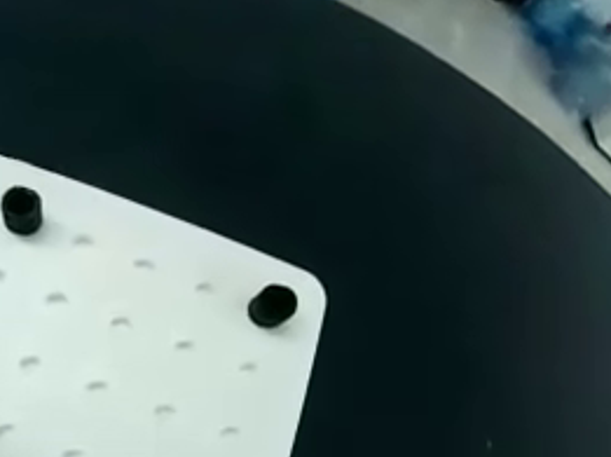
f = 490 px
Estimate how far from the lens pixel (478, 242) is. about 228 millimeters
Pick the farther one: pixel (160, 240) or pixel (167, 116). pixel (167, 116)
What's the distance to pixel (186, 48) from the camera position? about 202 millimeters
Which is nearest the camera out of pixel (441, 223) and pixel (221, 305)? pixel (221, 305)
